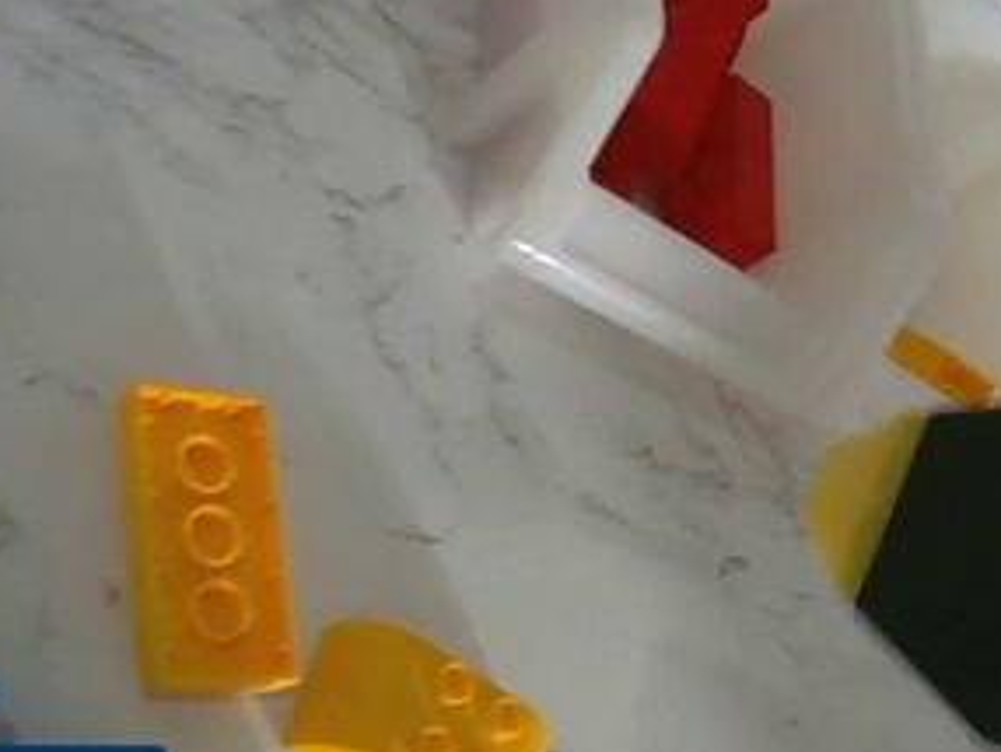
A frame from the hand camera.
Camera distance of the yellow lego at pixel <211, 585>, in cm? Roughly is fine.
28 cm

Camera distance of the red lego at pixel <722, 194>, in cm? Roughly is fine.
42 cm

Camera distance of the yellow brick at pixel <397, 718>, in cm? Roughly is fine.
29 cm

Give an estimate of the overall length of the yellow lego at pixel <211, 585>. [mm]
64 mm

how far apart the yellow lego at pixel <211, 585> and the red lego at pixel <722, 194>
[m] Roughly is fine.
0.22 m

